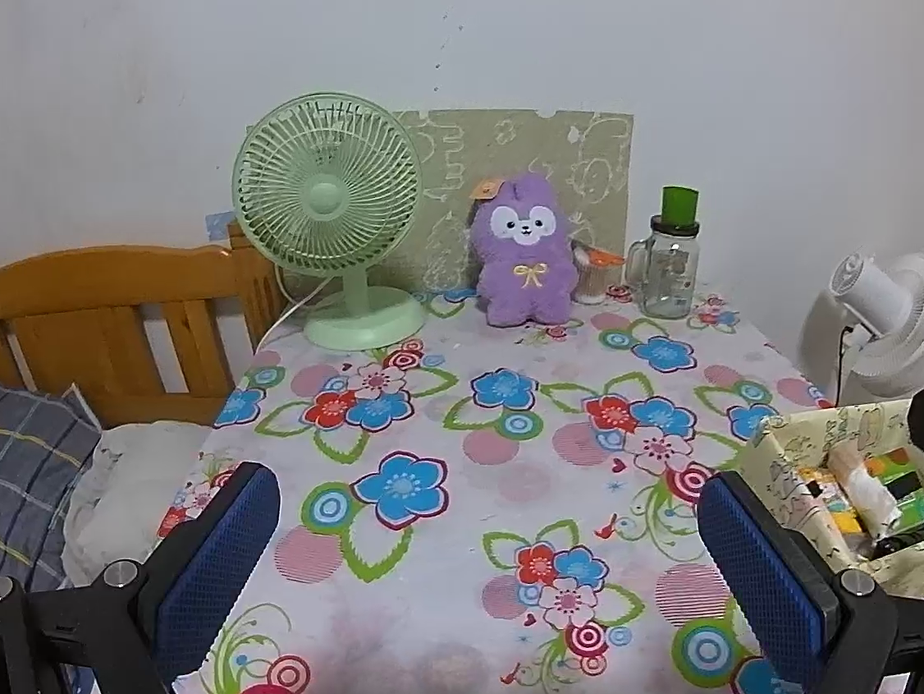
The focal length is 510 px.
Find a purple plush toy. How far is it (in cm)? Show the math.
Position in the image: (519, 232)
Edge pixels: (479, 256), (569, 245)
Size in the image = √((569 - 479)² + (256 - 245)²) = 91 px
True size ≈ 12.6 cm
Depth = focal length · true size / size in the image = 510 · 12.6 / 91 = 70.6 cm
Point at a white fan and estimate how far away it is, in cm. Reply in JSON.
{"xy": [911, 306], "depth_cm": 67.4}
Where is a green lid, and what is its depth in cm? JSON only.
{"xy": [678, 199], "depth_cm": 64.2}
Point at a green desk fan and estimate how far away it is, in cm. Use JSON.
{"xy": [327, 172], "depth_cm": 49.7}
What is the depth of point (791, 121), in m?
0.723
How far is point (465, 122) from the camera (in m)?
0.703
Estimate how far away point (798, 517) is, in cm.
25.9
